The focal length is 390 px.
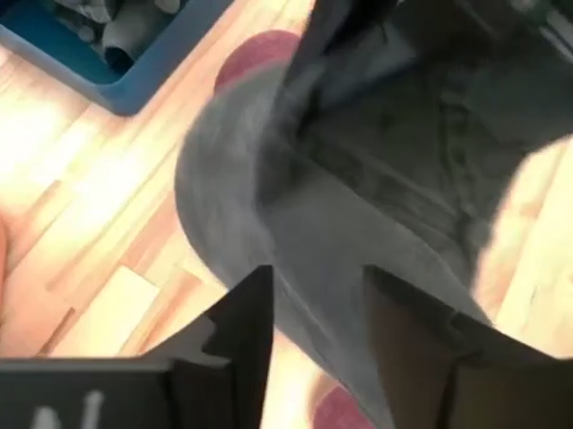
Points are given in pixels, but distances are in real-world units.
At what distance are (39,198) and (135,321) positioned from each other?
0.14m

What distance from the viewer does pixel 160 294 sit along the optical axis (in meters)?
0.34

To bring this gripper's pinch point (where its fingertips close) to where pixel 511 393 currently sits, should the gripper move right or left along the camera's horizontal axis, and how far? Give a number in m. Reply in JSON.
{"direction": "right", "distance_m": 0.018}

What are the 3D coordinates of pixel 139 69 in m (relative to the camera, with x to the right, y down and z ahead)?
(-0.126, -0.123, 0.328)

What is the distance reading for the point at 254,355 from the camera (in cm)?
7.5

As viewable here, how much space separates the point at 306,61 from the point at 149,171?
10.26 inches

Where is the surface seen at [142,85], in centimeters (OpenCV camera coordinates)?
(-13.0, -11.7, 34.9)

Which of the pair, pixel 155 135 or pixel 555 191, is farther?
pixel 555 191

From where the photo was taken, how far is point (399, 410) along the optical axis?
3.18 inches

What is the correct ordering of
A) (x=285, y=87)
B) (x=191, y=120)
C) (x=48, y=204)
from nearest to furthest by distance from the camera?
(x=285, y=87)
(x=48, y=204)
(x=191, y=120)

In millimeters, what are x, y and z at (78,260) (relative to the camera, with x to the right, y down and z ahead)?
(-182, 40, 334)

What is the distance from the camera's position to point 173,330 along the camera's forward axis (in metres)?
0.33

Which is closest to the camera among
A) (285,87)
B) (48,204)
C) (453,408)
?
(453,408)

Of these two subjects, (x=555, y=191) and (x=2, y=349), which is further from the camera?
(x=555, y=191)

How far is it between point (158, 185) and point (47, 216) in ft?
0.33

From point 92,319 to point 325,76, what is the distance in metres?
0.29

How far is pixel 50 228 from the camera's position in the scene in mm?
338

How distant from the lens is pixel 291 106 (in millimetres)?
150

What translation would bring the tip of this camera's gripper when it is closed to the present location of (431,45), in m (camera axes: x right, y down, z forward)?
(0.036, -0.073, 0.011)

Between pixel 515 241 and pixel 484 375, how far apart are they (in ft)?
1.32

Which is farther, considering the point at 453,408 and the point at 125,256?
the point at 125,256

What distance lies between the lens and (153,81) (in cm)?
36.4

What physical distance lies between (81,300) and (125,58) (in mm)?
225

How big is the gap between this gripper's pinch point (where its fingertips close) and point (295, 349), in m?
0.25

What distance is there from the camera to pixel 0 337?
310mm

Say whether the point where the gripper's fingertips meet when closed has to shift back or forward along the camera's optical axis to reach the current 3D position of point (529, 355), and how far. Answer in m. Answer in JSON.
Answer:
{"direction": "back", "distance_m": 0.049}

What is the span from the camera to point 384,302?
3.40 inches
